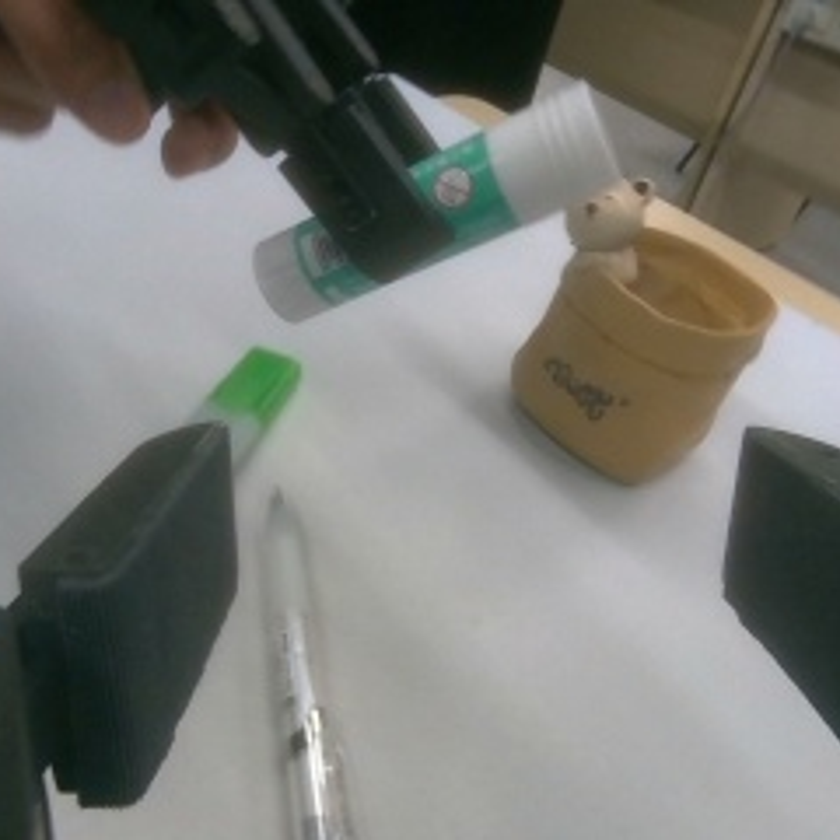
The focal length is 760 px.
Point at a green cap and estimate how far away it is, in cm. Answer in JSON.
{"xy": [250, 390], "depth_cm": 28.8}
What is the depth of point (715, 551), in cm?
28.8
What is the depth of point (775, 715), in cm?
23.8
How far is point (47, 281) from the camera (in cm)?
33.5
